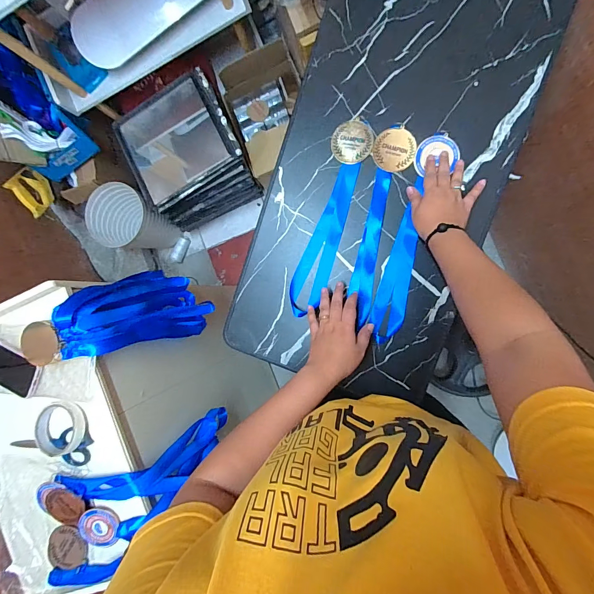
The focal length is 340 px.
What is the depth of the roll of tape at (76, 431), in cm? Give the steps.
Endpoints: (59, 402), (59, 456)
True size ≈ 9.1 cm
Size in pixels = 456 - 402 = 54 px
Distance from the camera = focal length * true size / size in pixels = 340 * 9.1 / 54 = 57.3 cm
